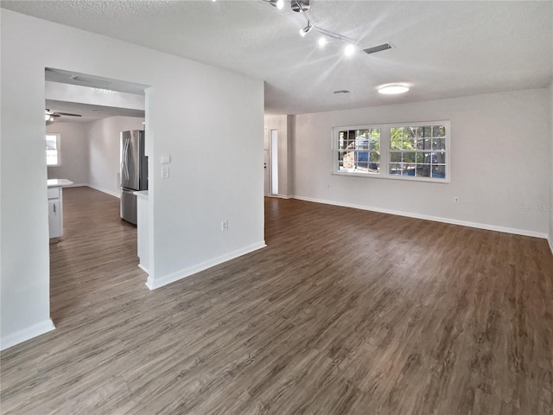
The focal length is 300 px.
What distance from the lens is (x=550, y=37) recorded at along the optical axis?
268 cm

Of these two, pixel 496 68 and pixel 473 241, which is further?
pixel 473 241

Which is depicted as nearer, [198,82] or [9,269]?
[9,269]

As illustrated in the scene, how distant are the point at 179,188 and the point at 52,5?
5.80 feet

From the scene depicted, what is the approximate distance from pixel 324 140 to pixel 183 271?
216 inches

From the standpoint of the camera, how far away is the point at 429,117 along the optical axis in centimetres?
596

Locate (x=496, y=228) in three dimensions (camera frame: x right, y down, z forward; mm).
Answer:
(3883, 374, 5355)

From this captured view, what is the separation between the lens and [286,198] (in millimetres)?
8625

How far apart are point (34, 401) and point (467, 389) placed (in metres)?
2.48

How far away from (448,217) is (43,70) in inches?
251

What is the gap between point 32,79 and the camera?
2236 mm

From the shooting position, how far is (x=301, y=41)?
2744mm

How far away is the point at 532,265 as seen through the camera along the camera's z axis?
3.72 meters

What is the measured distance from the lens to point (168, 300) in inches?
113

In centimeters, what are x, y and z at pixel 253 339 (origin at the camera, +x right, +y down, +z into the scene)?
(-17, 99, 228)

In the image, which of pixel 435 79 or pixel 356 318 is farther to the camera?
pixel 435 79

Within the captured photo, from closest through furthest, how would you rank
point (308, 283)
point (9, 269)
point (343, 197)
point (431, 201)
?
point (9, 269)
point (308, 283)
point (431, 201)
point (343, 197)

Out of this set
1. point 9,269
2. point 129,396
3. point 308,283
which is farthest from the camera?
point 308,283

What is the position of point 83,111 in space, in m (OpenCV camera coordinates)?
(-4.45, -2.22, 6.98)

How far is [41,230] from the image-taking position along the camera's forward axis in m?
2.38

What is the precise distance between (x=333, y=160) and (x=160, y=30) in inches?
225

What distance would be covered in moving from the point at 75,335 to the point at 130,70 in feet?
7.51

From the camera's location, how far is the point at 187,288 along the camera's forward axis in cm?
311
